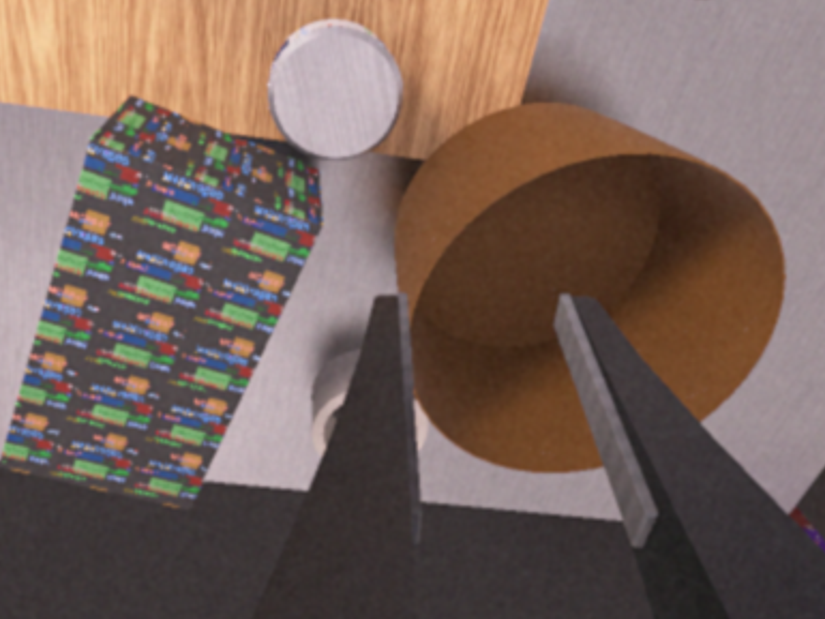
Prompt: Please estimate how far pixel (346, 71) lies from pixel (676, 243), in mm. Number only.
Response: 279

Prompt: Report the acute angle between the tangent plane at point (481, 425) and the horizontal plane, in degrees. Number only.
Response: 86

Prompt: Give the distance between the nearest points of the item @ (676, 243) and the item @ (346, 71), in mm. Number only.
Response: 40

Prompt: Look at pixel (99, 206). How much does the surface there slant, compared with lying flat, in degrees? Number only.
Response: 0

